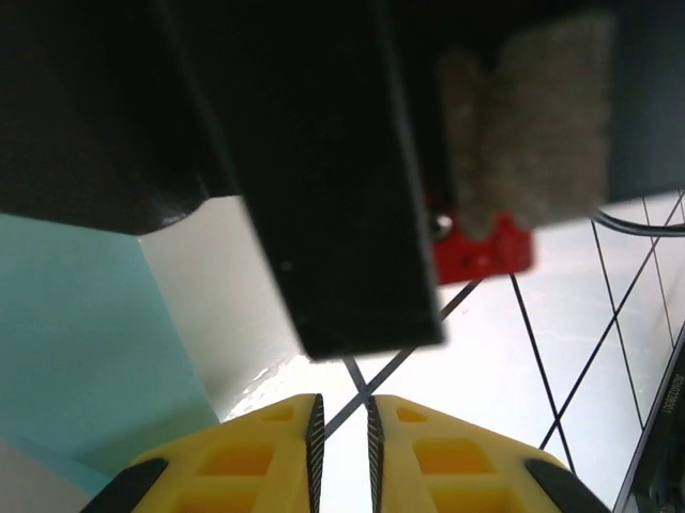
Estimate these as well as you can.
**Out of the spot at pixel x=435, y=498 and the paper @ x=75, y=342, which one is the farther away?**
the paper @ x=75, y=342

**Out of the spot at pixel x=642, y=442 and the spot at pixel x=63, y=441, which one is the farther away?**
the spot at pixel x=642, y=442

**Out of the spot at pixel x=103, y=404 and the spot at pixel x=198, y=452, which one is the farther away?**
the spot at pixel x=103, y=404

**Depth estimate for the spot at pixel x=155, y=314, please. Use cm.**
9.8 cm

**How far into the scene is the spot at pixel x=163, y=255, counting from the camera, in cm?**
9.9 cm

